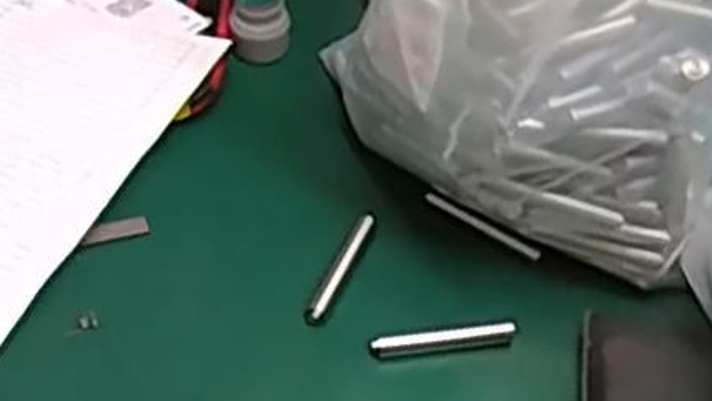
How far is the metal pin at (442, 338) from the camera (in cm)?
38.5
